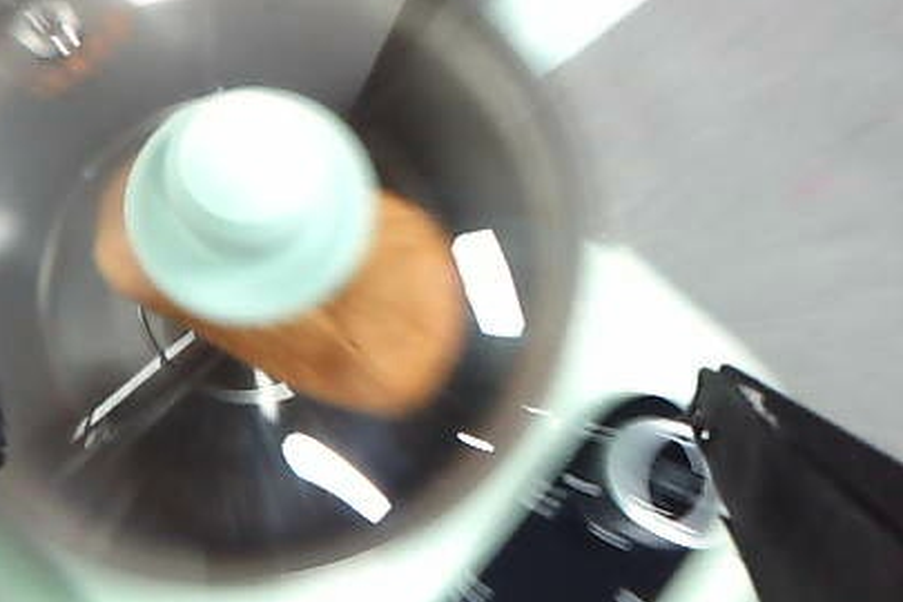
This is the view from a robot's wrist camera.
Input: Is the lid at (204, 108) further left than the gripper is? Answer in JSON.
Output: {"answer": true}
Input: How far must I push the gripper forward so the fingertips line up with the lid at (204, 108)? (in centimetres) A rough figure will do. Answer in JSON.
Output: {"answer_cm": 7}
